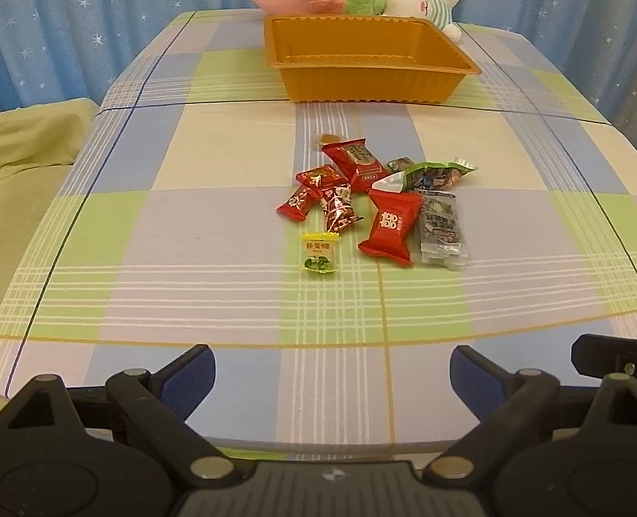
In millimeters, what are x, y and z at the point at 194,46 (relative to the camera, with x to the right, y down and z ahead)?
(-221, -372, 631)

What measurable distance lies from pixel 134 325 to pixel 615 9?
1.230 metres

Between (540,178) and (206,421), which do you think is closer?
(206,421)

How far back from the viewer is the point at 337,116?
492mm

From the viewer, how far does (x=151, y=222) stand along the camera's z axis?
1.216ft

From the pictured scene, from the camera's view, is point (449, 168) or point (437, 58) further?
point (437, 58)

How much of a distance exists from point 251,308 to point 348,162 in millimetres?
175

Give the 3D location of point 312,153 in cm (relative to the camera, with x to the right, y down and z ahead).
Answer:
(-0.7, -11.6, 44.2)

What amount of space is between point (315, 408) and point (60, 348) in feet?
0.693

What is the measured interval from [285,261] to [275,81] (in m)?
0.324

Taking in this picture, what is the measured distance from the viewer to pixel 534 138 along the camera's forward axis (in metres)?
0.492

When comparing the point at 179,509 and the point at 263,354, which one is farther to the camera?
the point at 263,354

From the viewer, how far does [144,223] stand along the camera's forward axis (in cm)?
36.9

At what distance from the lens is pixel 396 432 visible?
0.257m

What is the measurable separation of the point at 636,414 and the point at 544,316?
10.96 inches

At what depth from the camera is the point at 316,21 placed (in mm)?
567

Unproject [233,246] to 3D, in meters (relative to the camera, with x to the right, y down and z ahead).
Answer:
(-0.075, -0.010, 0.356)

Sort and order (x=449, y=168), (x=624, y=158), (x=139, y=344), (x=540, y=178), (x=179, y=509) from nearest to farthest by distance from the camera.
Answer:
(x=179, y=509) → (x=139, y=344) → (x=449, y=168) → (x=540, y=178) → (x=624, y=158)

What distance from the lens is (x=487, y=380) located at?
0.106 metres

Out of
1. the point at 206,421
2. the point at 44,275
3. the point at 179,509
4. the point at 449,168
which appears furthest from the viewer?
the point at 449,168

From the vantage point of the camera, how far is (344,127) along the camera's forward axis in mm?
477

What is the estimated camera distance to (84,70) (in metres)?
0.895

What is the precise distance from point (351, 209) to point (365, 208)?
0.029 metres
